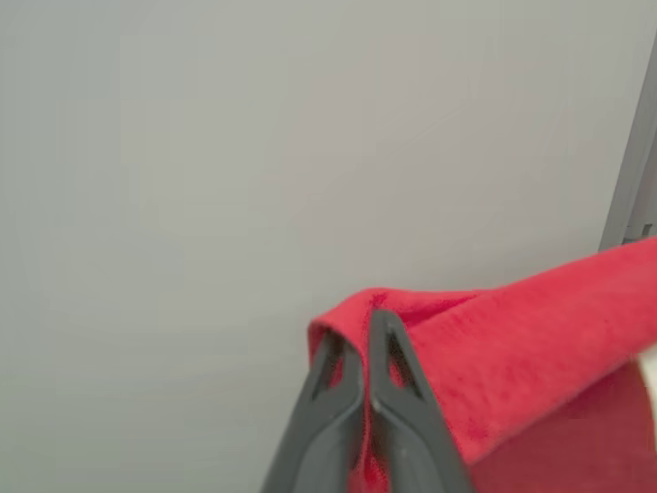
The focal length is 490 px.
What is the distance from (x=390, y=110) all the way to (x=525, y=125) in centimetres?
10.8

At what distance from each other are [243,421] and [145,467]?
9.7 cm

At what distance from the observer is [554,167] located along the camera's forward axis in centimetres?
38.2

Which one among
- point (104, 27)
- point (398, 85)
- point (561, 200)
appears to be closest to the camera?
point (104, 27)

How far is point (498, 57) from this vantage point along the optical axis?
0.331 m

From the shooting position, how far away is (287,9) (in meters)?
0.295

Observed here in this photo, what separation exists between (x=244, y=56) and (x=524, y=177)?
22.8 centimetres

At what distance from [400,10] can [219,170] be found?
0.508 feet

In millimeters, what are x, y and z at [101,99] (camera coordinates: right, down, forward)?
(-133, -86, 302)

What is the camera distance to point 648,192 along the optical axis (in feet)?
1.375

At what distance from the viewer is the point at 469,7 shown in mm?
312

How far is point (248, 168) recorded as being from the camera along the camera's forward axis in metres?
0.338

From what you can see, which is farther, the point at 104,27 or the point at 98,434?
the point at 98,434

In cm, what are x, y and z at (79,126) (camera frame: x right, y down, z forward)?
(-14.8, -7.1, 30.6)

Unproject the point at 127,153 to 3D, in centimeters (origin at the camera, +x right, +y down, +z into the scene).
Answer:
(-12.4, -5.8, 31.9)

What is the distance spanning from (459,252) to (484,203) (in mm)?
46

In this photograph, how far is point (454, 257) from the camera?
0.405 metres

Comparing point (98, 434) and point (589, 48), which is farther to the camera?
point (98, 434)

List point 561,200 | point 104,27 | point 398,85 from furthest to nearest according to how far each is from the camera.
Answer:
point 561,200 > point 398,85 > point 104,27

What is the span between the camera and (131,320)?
0.377 meters

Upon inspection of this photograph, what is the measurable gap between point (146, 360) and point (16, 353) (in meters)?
0.088

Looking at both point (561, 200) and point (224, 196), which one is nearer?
point (224, 196)

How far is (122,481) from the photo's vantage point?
1.496 feet
